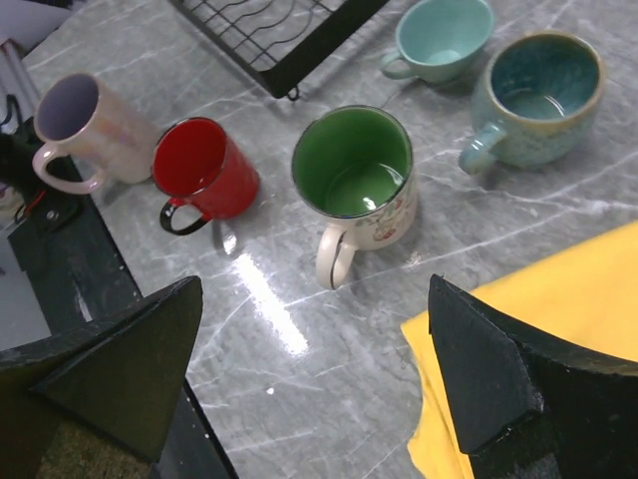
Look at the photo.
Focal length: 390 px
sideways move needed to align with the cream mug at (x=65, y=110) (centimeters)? left 29.3 centimeters
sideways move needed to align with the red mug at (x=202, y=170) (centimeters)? left 14.2 centimeters
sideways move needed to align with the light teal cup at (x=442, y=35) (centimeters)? right 13.0 centimeters
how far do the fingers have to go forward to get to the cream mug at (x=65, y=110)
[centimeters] 30.7 centimeters
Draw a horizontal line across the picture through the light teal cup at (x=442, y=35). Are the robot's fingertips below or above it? below
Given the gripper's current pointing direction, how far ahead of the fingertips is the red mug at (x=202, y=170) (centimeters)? 27.2 centimeters
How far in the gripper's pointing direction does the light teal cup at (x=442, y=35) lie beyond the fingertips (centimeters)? 36.6 centimeters
